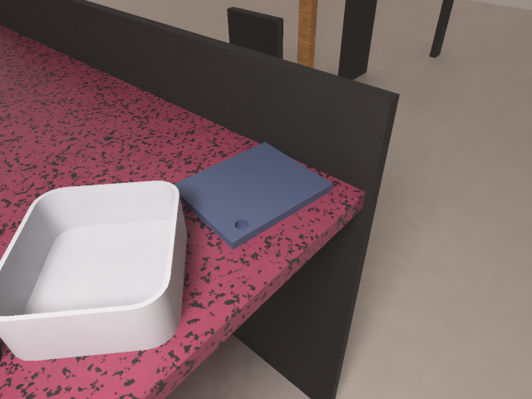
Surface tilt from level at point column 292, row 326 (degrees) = 90
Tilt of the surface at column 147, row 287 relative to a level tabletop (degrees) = 0
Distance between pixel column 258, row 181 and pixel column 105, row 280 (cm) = 22
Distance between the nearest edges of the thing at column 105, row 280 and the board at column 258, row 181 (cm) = 2
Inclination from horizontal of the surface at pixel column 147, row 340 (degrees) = 90
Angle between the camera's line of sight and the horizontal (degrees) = 40
